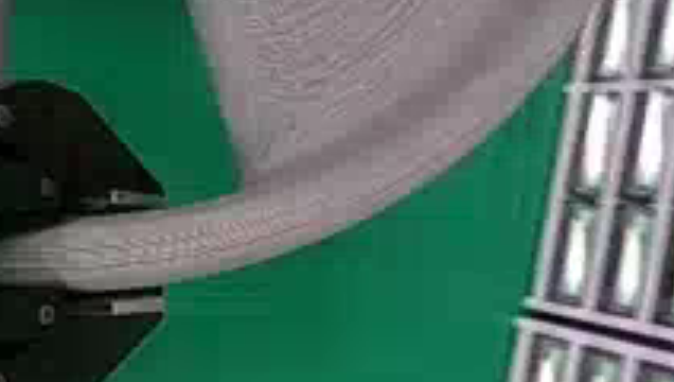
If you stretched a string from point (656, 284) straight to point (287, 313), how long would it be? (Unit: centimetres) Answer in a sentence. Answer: The straight-line distance between point (656, 284) and point (287, 313) is 23.1 cm.
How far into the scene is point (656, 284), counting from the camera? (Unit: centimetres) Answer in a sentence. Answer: The z-distance from the camera to point (656, 284) is 40.9 cm.
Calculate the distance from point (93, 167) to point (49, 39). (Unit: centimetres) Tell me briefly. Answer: Straight-line distance, point (93, 167) to point (49, 39): 18.8 cm.
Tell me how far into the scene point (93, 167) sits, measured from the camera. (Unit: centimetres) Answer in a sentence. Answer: Relative to the camera, point (93, 167) sits at a depth of 13.7 cm.
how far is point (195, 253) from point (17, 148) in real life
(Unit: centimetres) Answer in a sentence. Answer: Measured in 3D, the distance from point (17, 148) to point (195, 253) is 3.4 cm.
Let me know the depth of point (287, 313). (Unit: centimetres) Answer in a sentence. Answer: From the viewpoint of this photo, point (287, 313) is 36.9 cm away.
